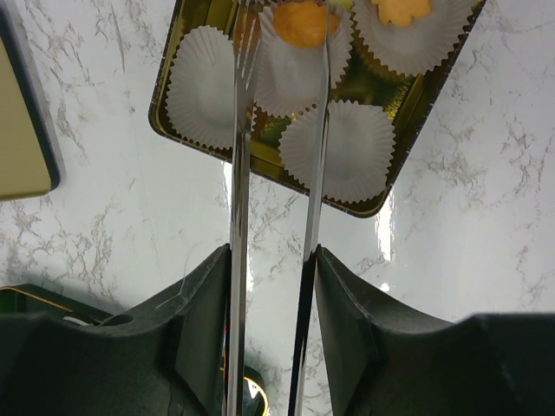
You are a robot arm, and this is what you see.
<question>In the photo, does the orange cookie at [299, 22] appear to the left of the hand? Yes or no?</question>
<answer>no</answer>
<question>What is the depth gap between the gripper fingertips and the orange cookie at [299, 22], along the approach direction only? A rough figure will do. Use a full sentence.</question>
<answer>The fingertips would draw even with the orange cookie at [299, 22] after a forward move of 6 inches.</answer>
